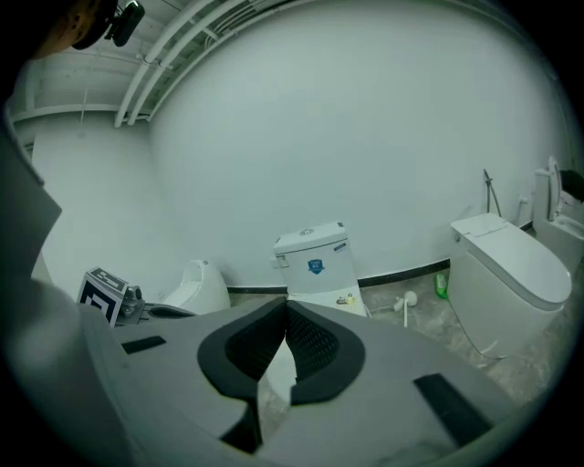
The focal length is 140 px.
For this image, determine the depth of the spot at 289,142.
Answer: roughly 78.8 cm
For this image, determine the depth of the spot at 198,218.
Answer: roughly 123.3 cm
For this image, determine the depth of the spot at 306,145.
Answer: roughly 76.9 cm
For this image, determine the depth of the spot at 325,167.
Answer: roughly 78.6 cm
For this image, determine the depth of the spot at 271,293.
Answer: roughly 129.8 cm
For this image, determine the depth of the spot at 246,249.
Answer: roughly 118.2 cm
